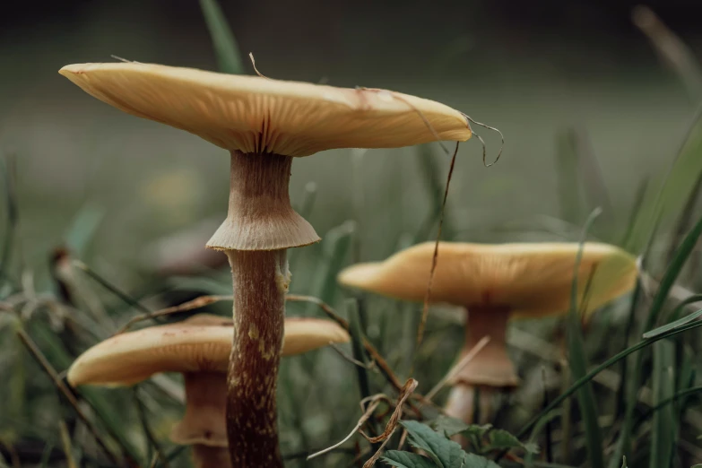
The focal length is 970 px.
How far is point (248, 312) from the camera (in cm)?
19.4
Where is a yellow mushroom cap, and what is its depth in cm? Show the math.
Pixel: (267, 109)
Edge pixels: (63, 73), (468, 134)
Span in pixels = sqrt((468 - 63)^2 + (134 - 73)^2) = 410 px
Physical span: about 7.2 cm
Depth = focal length * physical span / span in pixels = 970 * 7.2 / 410 = 17.0 cm
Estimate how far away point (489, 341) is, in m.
0.258
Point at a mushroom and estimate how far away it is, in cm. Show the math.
Pixel: (264, 192)
Edge pixels: (264, 77), (264, 464)
Span in pixels = 464 - 77 = 387 px
Physical span: about 7.4 cm
Depth = focal length * physical span / span in pixels = 970 * 7.4 / 387 = 18.5 cm
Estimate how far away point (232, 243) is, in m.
0.189
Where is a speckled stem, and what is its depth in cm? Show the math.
Pixel: (482, 365)
Edge pixels: (470, 422), (495, 307)
Span in pixels = sqrt((495 - 470)^2 + (422 - 307)^2) = 118 px
Physical span: about 3.2 cm
Depth = focal length * physical span / span in pixels = 970 * 3.2 / 118 = 26.3 cm
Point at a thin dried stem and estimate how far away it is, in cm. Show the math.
Pixel: (436, 255)
Edge pixels: (411, 373), (457, 143)
Span in pixels = sqrt((457 - 411)^2 + (373 - 143)^2) = 235 px
Physical span: about 5.0 cm
Depth = focal length * physical span / span in pixels = 970 * 5.0 / 235 = 20.6 cm
